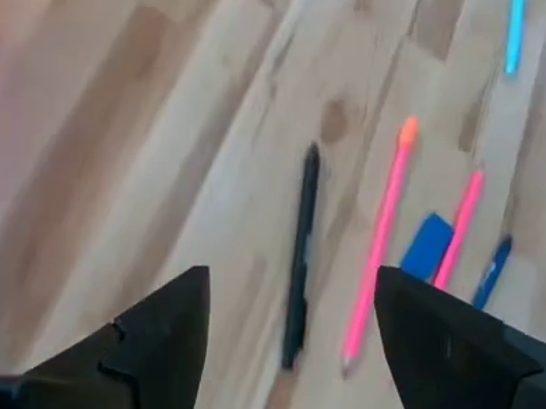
What's the approach-axis offset to the black pen at (x=295, y=320) from the fingertips in millimeters?
142

In the camera on the hand, the black pen at (x=295, y=320) is how much up or down from the gripper center line in millimeters? Positive means down.
103

